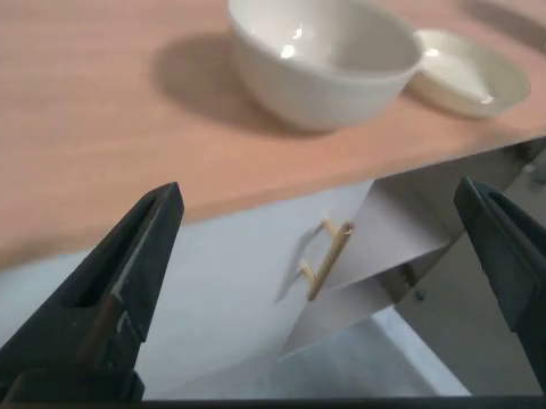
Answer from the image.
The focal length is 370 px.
**I need to know: is the spot at [188, 34] over 20 cm from the camera?**
Yes.

**The spot at [435, 361] is less than 250 cm from camera, true?**
Yes.

**the spot at [238, 141] further than 10 cm from cam**
Yes.

**Which is farther away in this picture, the spot at [512, 128] or the spot at [315, 311]?**
spot at [315, 311]

**The spot at [512, 91] — depth (centimeters)? Just the number.**
40.9

**Could you tell me how far apart the spot at [188, 34] and the spot at [315, 311] really are (centimeters)? Just the number.**
72.0

**How far away does the spot at [230, 63] sit from the point where this was shot (centimeters)? Just the number.**
37.8

**Quick check: how far is the spot at [512, 128] from the spot at [230, 63] (centimeters)? Just the number.**
30.8

